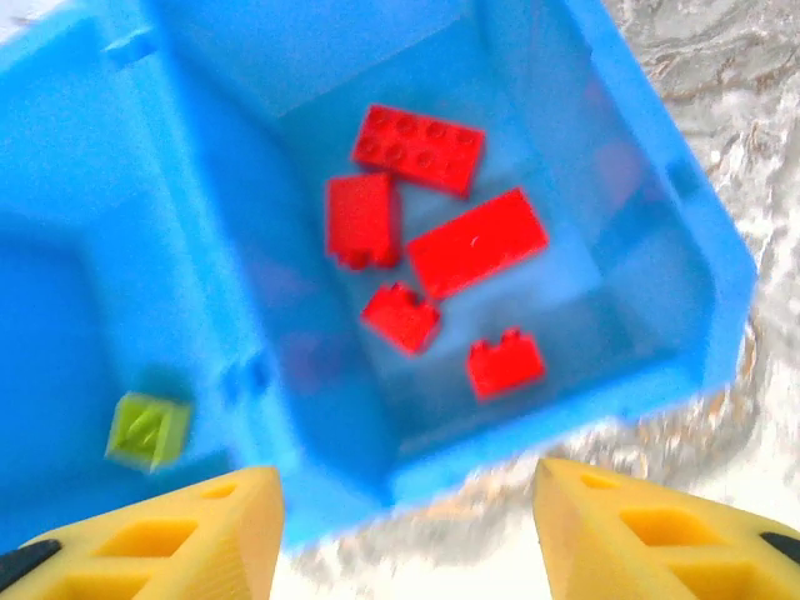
Fingertips to the blue tray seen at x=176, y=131: how far, in centimetres? Answer in a sentence.
Answer:
The gap is 15.2 centimetres.
How would you describe where the small red lego seen at x=434, y=153 is, relative to the fingers, on all three gripper axes, in centimetres? Tell me briefly.
Answer:
1.6 centimetres to the right, 3.4 centimetres up and 18.6 centimetres forward.
I want to know how far the green brick is from the camera. [centimetres] Tell me briefly.
Answer:
26.9 centimetres, roughly.
